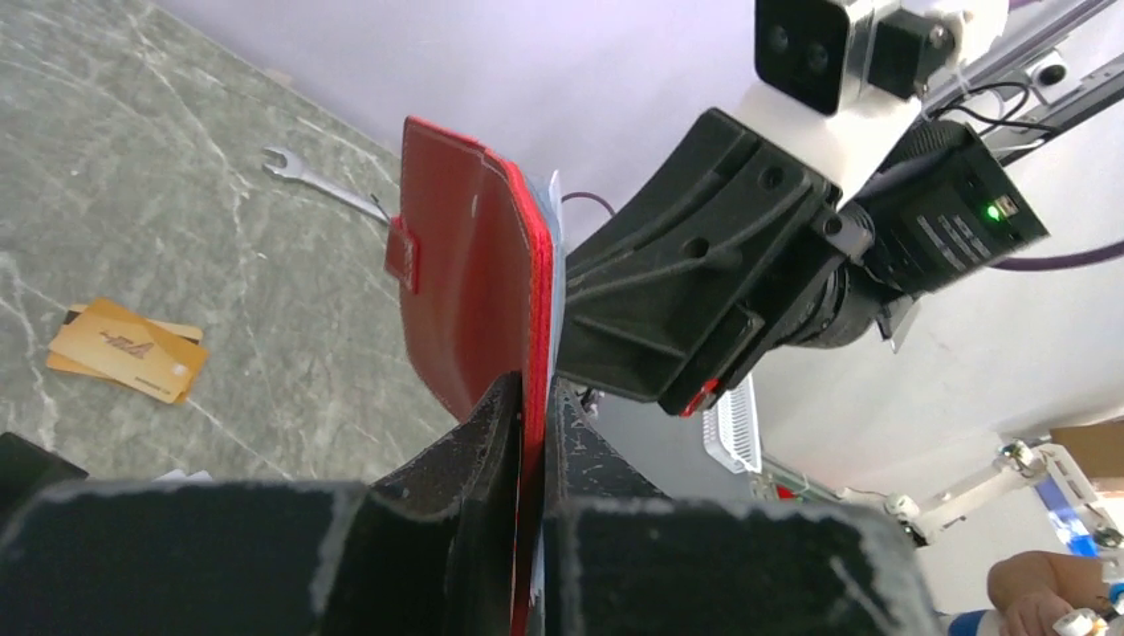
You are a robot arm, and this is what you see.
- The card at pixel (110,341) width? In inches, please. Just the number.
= 2.1
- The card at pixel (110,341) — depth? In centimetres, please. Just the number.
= 42.2
